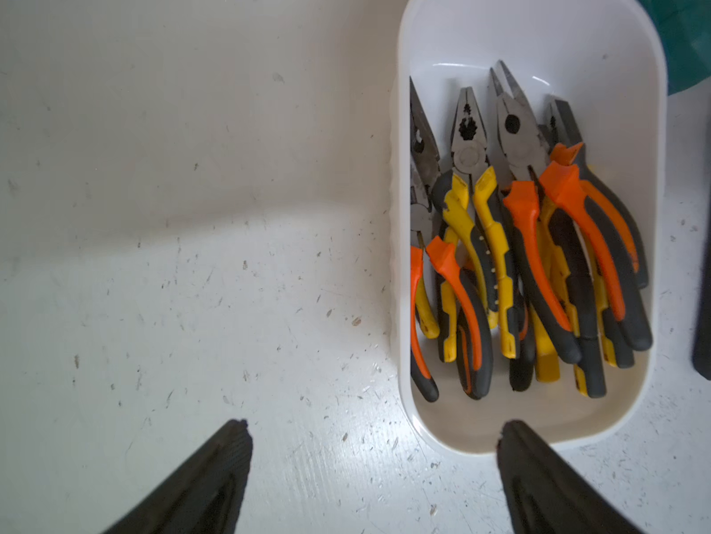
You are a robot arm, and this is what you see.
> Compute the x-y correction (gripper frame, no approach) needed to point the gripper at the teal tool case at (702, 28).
Right by 211 millimetres, then up by 129 millimetres.
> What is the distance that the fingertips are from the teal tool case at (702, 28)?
302 millimetres.
